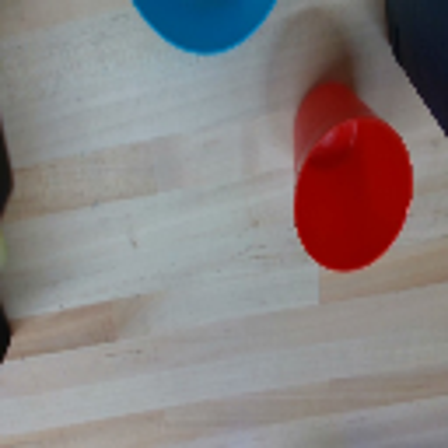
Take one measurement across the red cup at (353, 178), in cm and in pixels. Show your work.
Physical span ≈ 8.3 cm
Opposite edges: (299, 178), (411, 178)
Span in the image = 411 - 299 = 112 px
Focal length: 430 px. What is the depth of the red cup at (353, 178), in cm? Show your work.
Depth = focal length · physical span / span in the image = 430 · 8.3 / 112 = 31.9 cm
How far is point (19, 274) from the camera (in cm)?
39.7
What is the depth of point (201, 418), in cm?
46.0
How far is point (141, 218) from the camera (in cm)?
37.8
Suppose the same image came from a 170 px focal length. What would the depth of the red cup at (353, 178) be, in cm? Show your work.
Depth = focal length · physical span / span in the image = 170 · 8.3 / 112 = 12.6 cm
